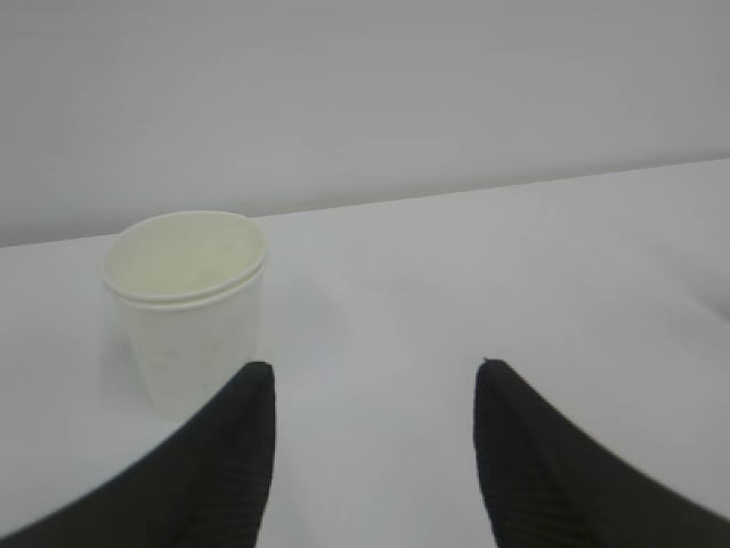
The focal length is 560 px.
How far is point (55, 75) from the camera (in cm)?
38.3
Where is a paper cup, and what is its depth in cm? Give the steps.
Position in the image: (185, 312)
Edges: (126, 335), (261, 281)
Apparent span = √((261 - 126)² + (335 - 281)²) = 145 px
True span ≈ 6.4 cm
Distance = focal length × true span / apparent span = 560 × 6.4 / 145 = 24.7 cm
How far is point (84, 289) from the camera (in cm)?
37.5
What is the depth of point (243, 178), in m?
0.474
